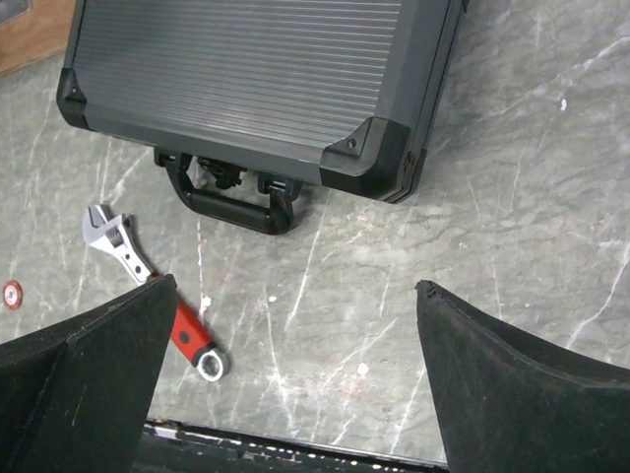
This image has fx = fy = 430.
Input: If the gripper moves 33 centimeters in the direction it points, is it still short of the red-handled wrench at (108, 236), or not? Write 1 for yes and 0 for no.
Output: 0
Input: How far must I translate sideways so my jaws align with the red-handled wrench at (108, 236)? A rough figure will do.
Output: left by 22 centimeters
